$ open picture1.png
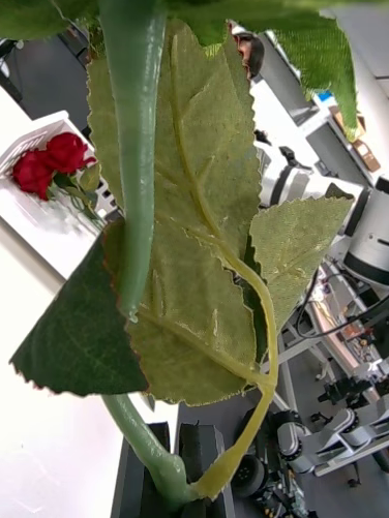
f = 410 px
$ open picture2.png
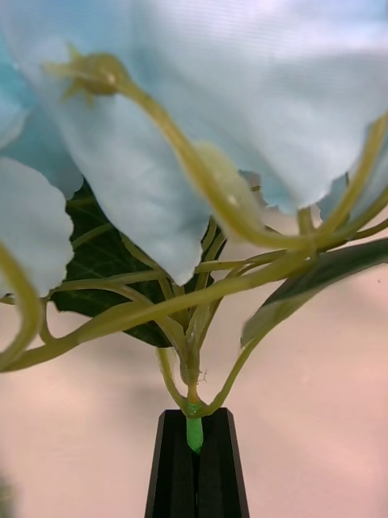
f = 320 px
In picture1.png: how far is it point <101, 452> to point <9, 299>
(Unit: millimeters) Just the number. 238
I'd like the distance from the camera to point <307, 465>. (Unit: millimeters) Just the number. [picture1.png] 2330
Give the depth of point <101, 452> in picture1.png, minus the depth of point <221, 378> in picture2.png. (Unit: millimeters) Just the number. 412
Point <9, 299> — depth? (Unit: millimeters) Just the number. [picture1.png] 552
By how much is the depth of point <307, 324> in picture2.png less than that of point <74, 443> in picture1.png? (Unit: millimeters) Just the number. 391
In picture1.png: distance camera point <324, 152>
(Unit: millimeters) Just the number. 5303
